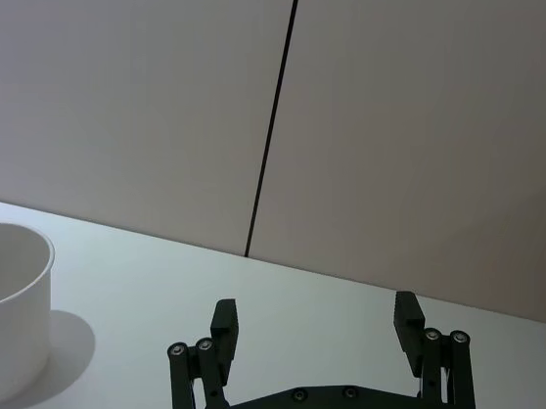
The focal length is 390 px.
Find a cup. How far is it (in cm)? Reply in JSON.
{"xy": [25, 252], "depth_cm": 28.0}
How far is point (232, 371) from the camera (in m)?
0.362
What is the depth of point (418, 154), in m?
0.393
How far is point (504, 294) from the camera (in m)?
0.468
